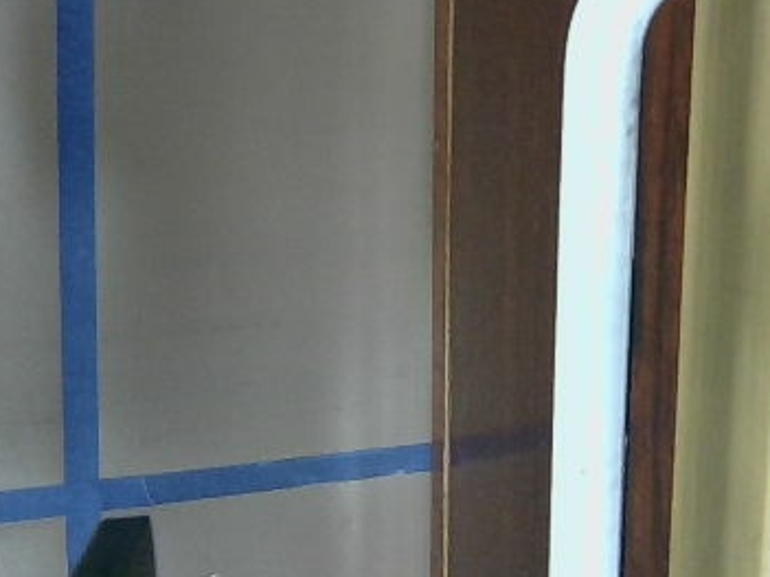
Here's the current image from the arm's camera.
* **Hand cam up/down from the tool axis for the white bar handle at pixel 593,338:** Up.
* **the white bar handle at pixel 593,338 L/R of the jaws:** Right.
